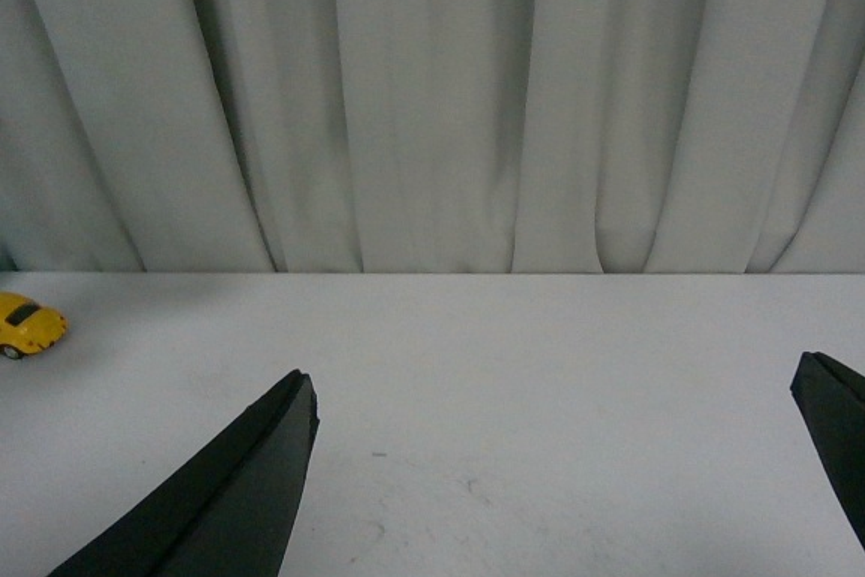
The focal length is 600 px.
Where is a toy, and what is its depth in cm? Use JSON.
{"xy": [29, 323], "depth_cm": 48.2}
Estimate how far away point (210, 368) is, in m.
0.481
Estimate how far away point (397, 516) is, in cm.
36.4
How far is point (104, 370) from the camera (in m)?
0.482
